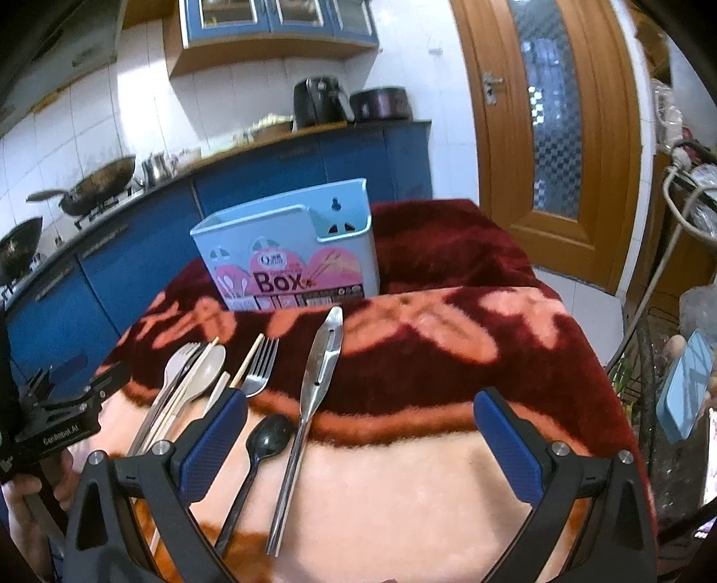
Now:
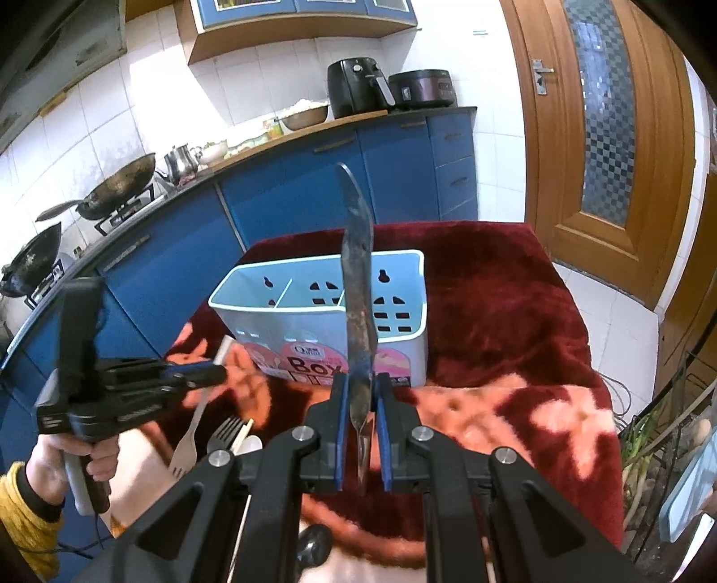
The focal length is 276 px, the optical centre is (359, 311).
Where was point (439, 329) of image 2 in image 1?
[388, 262]
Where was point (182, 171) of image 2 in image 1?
[157, 177]
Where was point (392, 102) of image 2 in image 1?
[352, 117]
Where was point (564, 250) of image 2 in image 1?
hidden
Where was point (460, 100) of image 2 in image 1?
[415, 115]
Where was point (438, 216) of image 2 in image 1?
hidden
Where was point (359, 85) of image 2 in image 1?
[322, 102]
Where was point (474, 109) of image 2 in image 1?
[428, 123]
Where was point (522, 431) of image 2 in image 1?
[474, 313]
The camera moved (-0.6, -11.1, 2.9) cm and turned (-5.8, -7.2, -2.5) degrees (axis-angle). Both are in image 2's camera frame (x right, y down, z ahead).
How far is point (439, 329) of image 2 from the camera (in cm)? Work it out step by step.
Same point in image 1: (388, 262)
Lens distortion: small
Corrected for the turn = (388, 262) rotated by (5.8, 7.2, 2.5) degrees = (428, 233)
Shift in y = 233 - 329 = -96 px
Pixels from centre = 233 - 311 = -78 px
Depth = (focal length * move down - pixels from centre * move ahead) / shift = (276 * (-11.1) - (-78) * 2.9) / (-96) = (-3063.6 - (-226.2)) / (-96) = -2837.4 / (-96) = 29.6 cm
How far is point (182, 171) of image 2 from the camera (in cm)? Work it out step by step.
Same point in image 1: (157, 177)
Lens distortion: too large to triangulate
Depth: about 77.1 cm
